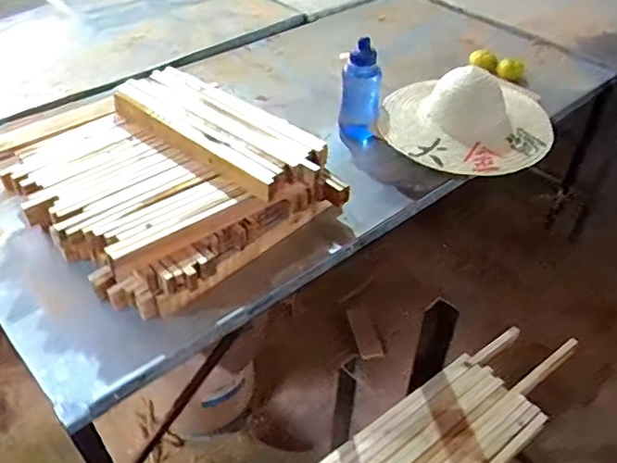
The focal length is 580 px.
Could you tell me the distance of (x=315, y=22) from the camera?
76.30 inches

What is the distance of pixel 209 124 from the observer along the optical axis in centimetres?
121.1

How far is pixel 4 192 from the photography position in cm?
128.8

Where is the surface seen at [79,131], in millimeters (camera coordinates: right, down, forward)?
(-492, -214, 1246)

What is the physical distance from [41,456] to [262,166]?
1035mm

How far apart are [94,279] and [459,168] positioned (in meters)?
0.830

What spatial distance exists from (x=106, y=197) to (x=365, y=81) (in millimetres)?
692

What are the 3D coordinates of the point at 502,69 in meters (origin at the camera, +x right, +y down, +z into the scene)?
(0.604, -0.503, 1.805)

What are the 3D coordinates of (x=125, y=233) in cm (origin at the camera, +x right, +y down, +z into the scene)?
(-33.2, 0.4, 105.4)

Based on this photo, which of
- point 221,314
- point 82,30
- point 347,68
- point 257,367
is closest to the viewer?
point 221,314

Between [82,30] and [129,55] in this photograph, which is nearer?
[129,55]

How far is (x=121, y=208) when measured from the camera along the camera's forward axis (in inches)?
43.64

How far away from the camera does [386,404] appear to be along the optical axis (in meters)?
1.717

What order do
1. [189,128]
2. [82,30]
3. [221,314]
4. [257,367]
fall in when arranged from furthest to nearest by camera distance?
[82,30]
[257,367]
[189,128]
[221,314]

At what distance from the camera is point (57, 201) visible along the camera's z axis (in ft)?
3.611

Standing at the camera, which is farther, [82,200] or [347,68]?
[347,68]

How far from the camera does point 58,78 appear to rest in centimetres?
165.9

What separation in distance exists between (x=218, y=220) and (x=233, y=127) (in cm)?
22.0

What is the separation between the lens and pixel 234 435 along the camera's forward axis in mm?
1582

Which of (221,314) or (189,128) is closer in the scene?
(221,314)

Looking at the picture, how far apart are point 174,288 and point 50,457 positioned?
0.814 meters

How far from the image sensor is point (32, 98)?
162.9 centimetres

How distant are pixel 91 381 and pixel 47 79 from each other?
1044 mm
